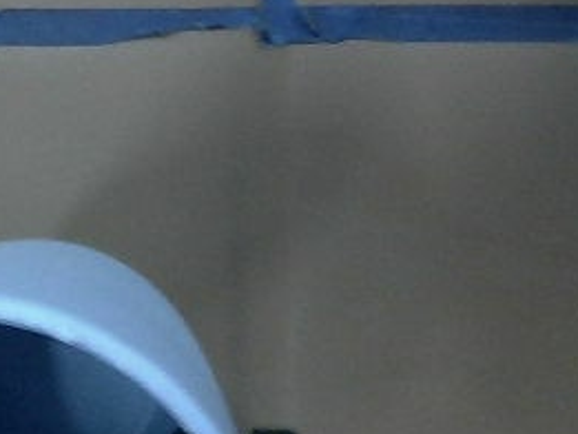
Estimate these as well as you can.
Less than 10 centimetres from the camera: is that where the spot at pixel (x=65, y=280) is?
no
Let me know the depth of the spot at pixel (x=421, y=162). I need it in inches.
10.6 inches
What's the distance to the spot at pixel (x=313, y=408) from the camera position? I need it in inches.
10.5 inches
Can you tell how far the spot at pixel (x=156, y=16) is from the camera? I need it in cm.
25.8 centimetres
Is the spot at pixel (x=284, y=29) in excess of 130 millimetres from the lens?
yes
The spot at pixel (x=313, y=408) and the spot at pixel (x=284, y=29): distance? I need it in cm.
9.6 centimetres
